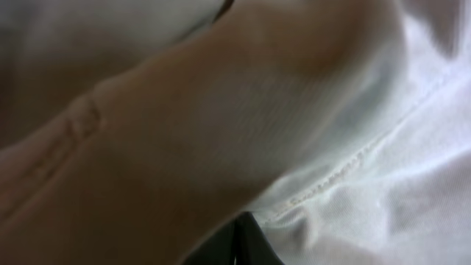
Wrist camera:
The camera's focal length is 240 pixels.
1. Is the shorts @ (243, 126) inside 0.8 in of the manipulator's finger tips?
no
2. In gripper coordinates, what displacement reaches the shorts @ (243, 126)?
0.2 in right, 1.1 in up, 1.0 in forward
